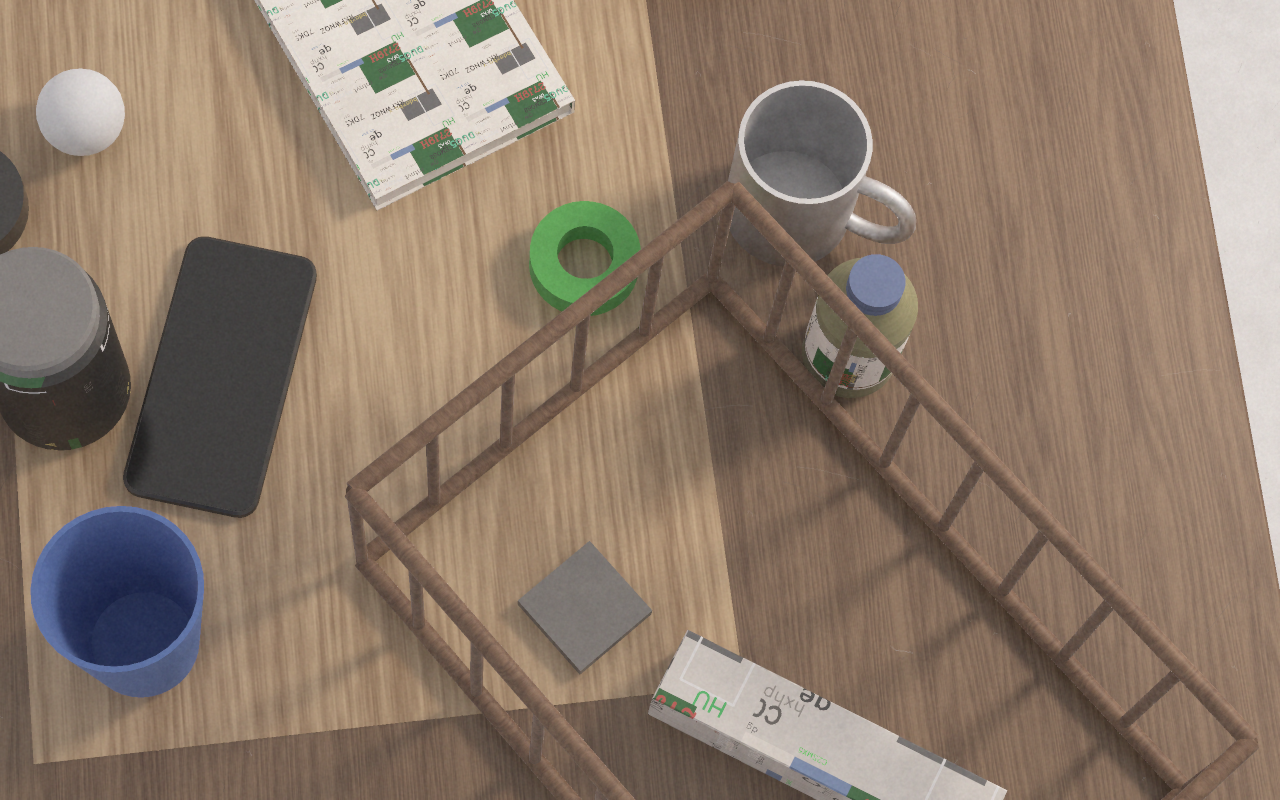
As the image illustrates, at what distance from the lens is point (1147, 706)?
1.419m

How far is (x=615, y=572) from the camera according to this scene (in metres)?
1.483

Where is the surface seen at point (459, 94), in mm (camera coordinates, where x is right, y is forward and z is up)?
(-104, 1561, 176)

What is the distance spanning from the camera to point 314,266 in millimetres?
1532

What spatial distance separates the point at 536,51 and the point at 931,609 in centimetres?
39.4

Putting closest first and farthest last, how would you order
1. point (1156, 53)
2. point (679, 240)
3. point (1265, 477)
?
point (679, 240) → point (1156, 53) → point (1265, 477)

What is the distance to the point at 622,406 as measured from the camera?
1.524m

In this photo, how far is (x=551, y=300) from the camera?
1.533 meters

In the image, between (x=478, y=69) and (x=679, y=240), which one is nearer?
(x=679, y=240)

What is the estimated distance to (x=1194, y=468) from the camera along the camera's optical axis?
5.028ft

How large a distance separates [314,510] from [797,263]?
305 mm

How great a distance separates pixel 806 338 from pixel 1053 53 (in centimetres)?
24.7

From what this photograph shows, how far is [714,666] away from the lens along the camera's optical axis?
1.438 meters

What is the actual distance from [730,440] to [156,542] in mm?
328

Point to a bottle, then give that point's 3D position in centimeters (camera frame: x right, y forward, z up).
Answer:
[879,305], at (12.6, 143.2, 5.0)

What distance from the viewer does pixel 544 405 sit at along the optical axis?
4.951ft

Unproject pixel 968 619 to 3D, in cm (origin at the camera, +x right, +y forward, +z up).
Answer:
(18.1, 149.6, -12.1)

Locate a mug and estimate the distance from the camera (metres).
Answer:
(810, 163), 1.575 metres

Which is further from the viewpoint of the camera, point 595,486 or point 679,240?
point 595,486
